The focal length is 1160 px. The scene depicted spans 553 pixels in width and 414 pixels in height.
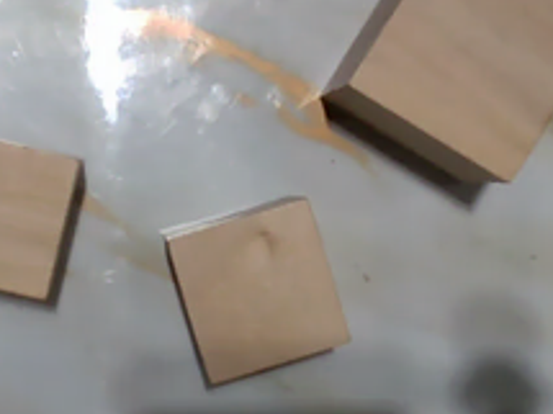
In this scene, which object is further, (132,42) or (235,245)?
(132,42)

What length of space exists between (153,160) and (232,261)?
0.07 meters

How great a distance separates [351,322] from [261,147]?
0.238 feet

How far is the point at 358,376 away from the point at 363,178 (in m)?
0.07

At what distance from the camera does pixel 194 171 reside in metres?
0.43

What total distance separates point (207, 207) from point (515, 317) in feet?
0.39

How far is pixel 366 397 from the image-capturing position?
17.15 inches

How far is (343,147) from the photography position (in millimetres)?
434

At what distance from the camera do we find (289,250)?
1.253 feet

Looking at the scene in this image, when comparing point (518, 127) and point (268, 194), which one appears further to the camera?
point (268, 194)

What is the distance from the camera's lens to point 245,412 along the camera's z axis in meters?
0.43

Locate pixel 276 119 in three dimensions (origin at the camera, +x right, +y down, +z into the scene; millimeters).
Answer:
(0, -32, 430)

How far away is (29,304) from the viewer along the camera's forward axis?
0.42 meters

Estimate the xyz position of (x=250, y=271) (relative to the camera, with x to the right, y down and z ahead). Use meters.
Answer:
(-0.008, 0.021, 0.380)

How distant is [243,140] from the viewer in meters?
0.43

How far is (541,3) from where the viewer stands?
1.247 feet

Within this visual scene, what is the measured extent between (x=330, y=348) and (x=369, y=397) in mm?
49

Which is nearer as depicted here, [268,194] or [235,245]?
[235,245]

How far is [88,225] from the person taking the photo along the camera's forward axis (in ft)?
1.38

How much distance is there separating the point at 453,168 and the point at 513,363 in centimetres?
8.4

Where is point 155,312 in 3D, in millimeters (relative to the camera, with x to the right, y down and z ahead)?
(-44, 39, 425)
